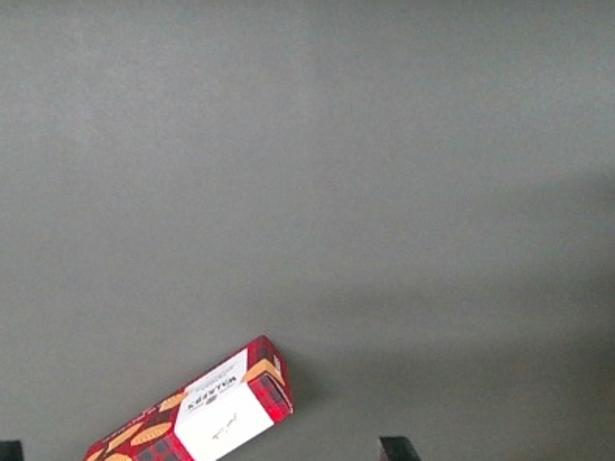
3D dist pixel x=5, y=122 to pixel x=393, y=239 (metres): 0.37
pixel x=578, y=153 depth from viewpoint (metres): 0.57
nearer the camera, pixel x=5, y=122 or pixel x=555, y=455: pixel x=5, y=122
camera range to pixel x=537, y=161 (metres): 0.56
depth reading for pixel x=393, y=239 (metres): 0.56
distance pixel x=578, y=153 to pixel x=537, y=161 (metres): 0.04
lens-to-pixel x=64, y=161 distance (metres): 0.53
